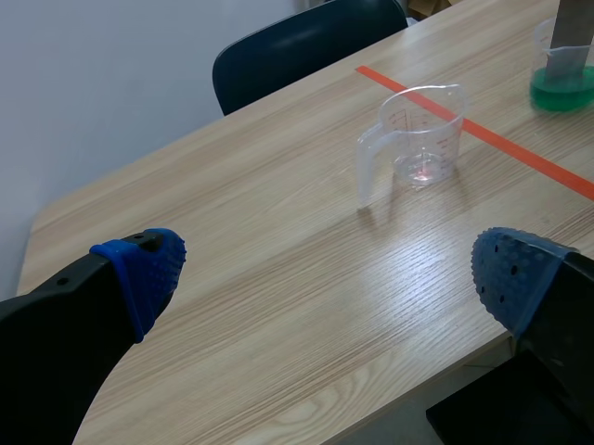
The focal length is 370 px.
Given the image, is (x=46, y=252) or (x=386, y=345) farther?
(x=46, y=252)

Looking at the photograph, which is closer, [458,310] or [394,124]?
[458,310]

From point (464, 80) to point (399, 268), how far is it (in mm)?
365

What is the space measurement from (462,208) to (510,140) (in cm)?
12.7

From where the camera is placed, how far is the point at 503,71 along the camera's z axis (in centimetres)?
54.2

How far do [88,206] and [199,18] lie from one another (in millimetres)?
794

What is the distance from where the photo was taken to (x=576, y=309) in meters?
0.075

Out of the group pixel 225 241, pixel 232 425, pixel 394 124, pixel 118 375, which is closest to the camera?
pixel 232 425

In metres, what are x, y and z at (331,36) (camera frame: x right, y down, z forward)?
(0.068, -0.413, 0.773)

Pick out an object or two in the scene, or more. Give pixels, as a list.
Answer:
- empty beaker (419, 139)

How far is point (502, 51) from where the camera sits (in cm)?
58.2

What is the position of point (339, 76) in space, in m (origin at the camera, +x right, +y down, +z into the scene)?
(0.074, -0.289, 0.682)

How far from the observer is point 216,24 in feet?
3.942

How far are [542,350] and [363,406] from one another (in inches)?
8.97

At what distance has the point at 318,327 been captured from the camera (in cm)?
34.2

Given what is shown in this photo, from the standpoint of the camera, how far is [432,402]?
19.03 inches

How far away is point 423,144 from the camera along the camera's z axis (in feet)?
1.239

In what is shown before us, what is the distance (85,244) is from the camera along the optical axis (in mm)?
545
